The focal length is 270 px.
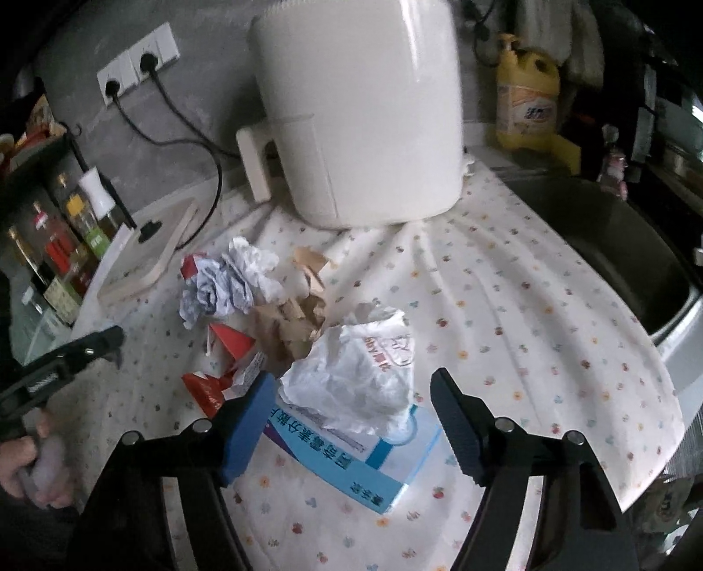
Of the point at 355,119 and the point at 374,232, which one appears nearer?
the point at 355,119

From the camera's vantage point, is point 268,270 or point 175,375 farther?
point 268,270

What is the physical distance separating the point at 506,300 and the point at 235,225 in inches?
13.36

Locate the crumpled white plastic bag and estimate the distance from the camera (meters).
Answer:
(360, 374), 0.151 meters

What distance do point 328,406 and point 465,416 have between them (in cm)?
8.9

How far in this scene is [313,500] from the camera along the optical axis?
5.17 inches

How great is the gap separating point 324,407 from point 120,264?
1.463 feet

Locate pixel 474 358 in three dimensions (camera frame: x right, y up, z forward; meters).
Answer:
(0.087, -0.041, 0.174)

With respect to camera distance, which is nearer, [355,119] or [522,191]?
[355,119]

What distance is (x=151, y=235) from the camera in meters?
0.358

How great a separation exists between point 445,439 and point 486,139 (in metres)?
0.528

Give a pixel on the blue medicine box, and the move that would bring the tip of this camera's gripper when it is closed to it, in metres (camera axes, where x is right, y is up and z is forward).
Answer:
[351,461], offset (-0.001, -0.049, -0.004)

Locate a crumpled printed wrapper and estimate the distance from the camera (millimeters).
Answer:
(228, 281), 204 millimeters

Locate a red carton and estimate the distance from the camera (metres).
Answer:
(211, 387), 0.164 metres

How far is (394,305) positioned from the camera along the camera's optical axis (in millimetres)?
217

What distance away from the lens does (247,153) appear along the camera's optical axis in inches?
11.13

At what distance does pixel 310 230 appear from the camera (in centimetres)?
29.9

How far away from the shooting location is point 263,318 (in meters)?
0.191

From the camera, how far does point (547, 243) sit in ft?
0.732

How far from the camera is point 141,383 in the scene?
0.207 meters

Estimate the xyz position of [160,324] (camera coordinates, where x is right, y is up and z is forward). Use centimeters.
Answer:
(-22.1, -2.7, 25.5)

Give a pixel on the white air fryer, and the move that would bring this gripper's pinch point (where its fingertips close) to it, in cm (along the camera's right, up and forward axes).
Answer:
(360,110), offset (0.6, 19.4, 5.4)

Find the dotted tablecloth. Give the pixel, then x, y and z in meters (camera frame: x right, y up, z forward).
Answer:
[505, 308], at (0.125, -0.006, 0.194)
